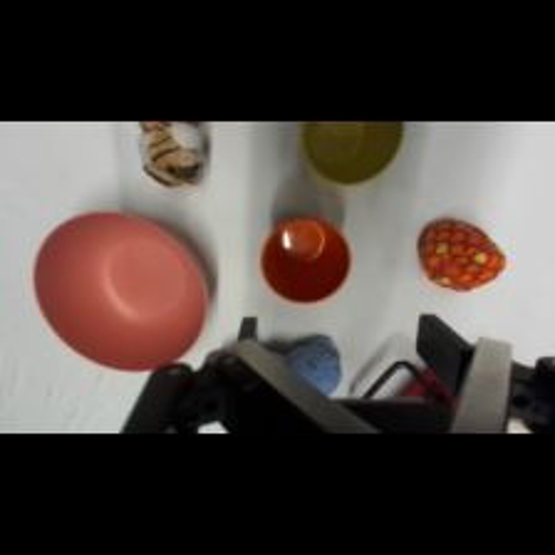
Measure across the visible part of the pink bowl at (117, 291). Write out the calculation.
Actual span ≈ 16.9 cm
Edge pixels: (58, 229), (182, 353)
Span in pixels = √((182 - 58)² + (353 - 229)²) = 175 px
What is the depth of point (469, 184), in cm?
30.3
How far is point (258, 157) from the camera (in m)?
0.303
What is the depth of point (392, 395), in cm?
39.4
